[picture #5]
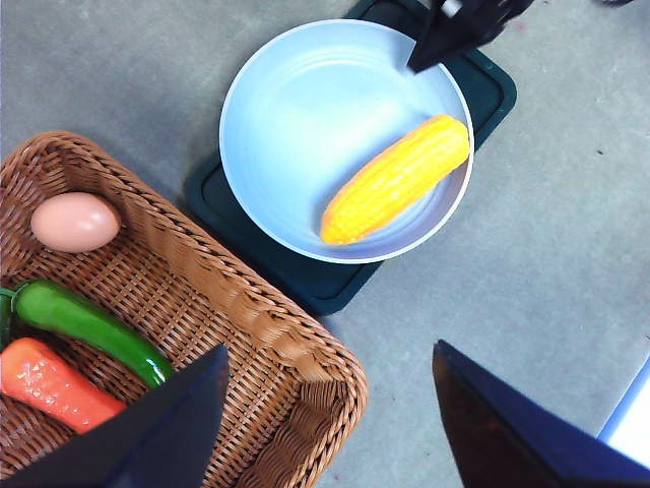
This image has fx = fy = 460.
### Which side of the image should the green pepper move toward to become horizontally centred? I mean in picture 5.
right

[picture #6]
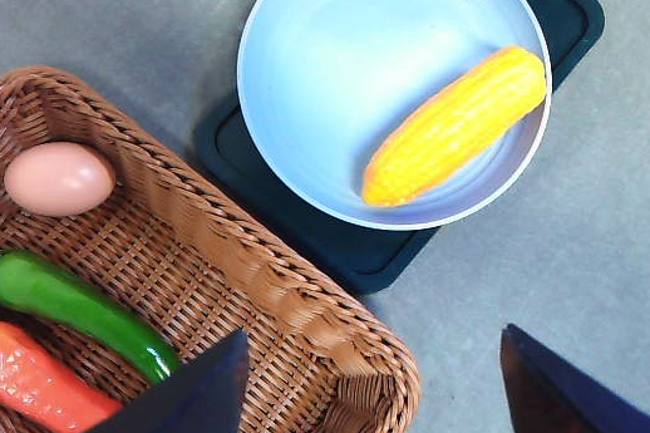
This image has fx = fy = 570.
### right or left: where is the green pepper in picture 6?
left

